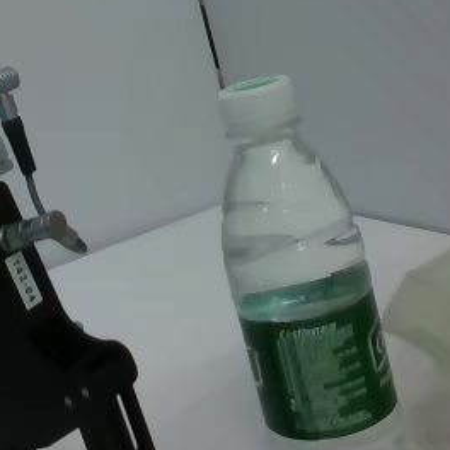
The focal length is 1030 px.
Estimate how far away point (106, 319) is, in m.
0.730
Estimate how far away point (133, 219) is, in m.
0.927
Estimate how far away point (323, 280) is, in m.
0.423
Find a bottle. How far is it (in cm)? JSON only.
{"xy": [292, 237], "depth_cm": 42.2}
